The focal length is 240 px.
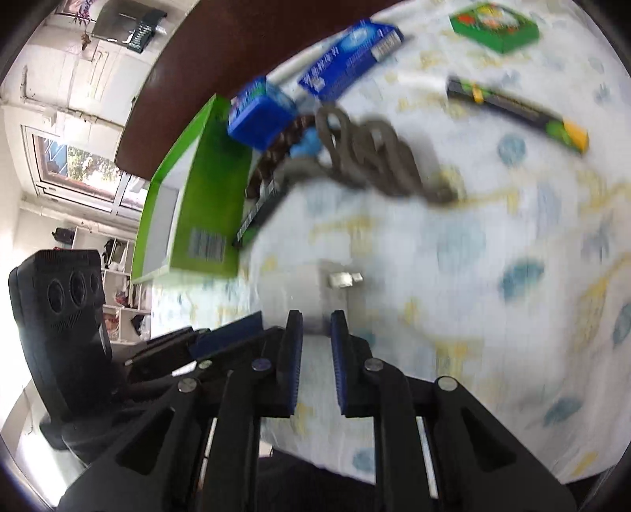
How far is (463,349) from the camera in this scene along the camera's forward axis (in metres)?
0.10

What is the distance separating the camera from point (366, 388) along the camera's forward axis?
71mm

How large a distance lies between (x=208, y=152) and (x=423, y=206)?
20.2 cm

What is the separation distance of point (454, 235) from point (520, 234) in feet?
0.12

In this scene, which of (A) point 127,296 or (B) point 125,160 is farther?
(A) point 127,296

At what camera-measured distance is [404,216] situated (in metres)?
0.13

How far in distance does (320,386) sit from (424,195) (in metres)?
0.13

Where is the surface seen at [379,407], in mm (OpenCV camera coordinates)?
(19, 46, 62)

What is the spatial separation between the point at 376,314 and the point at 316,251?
0.06 m

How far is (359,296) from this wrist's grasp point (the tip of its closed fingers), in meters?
0.03

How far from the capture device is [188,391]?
62mm

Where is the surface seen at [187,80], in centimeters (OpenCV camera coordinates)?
(-17.8, -24.4, 23.0)

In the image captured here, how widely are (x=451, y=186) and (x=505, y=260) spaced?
0.05 m

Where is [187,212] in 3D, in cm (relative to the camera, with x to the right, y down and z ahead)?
(-11.3, -4.0, 18.7)

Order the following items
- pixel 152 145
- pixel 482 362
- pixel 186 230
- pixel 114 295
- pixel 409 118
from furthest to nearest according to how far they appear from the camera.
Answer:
pixel 114 295 → pixel 152 145 → pixel 186 230 → pixel 409 118 → pixel 482 362

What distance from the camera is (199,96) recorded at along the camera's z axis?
0.862 ft

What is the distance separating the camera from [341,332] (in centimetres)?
10.1

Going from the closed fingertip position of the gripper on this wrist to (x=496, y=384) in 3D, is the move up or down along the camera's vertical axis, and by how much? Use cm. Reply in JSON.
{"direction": "down", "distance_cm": 2.4}

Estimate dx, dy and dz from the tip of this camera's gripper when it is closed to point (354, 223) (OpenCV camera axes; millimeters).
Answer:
(22, -58, 22)

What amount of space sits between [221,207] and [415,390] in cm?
21.7

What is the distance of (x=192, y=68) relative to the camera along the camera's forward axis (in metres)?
0.21

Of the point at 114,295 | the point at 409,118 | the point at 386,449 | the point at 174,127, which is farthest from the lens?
the point at 114,295

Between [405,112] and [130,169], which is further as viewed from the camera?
[130,169]

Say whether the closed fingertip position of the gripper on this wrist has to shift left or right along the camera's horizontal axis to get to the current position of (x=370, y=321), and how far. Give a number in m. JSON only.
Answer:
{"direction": "right", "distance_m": 0.029}

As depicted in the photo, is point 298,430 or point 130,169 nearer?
point 298,430

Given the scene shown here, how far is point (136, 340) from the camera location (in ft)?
5.61

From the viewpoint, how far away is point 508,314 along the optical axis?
0.09m
